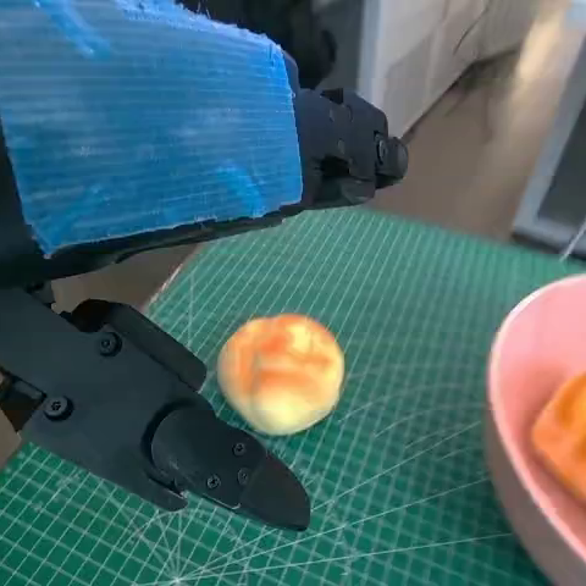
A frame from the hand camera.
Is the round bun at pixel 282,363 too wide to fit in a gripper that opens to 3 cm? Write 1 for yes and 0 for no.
1
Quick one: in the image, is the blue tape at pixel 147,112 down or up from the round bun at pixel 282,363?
up
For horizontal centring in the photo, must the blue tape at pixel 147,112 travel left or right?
right
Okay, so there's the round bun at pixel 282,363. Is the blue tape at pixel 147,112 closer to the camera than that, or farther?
closer
